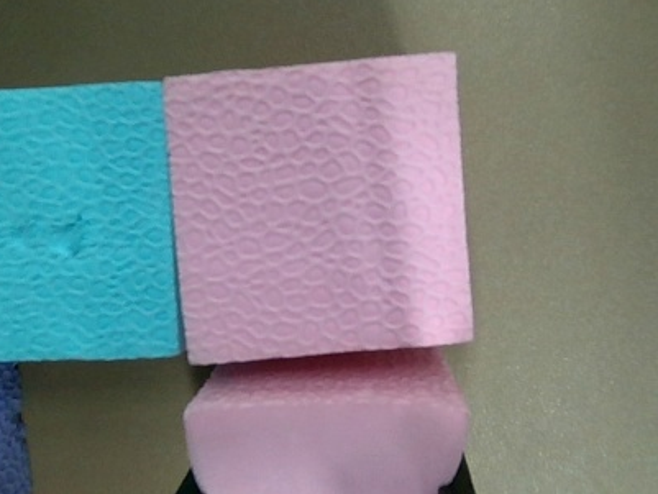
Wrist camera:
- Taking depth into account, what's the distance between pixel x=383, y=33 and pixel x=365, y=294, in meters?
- approx 0.094 m
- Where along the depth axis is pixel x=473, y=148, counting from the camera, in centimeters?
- About 18.9 cm.
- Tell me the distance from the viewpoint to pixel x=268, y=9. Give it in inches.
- The depth is 7.5 in.
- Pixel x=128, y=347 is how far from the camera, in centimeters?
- It's roughly 13.9 cm from the lens.
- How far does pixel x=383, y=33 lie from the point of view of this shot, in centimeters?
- That's 18.9 cm.
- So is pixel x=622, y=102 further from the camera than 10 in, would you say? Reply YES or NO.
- NO
